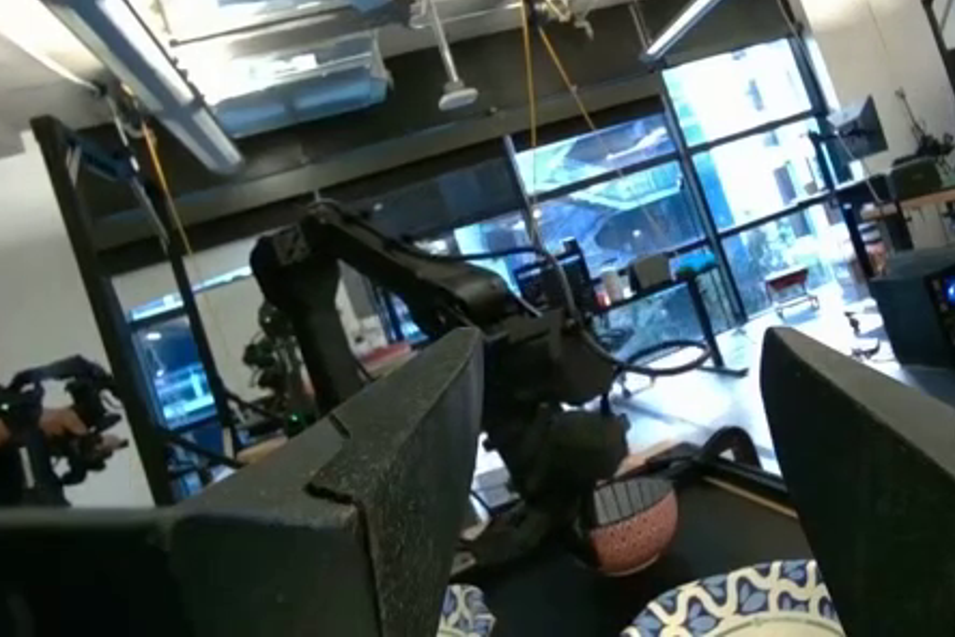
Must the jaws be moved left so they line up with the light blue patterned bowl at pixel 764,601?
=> no
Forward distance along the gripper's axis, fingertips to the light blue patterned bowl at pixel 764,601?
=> about 0.250 meters
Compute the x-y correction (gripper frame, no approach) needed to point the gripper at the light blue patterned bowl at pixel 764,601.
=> right by 0.114 meters; down by 0.320 meters
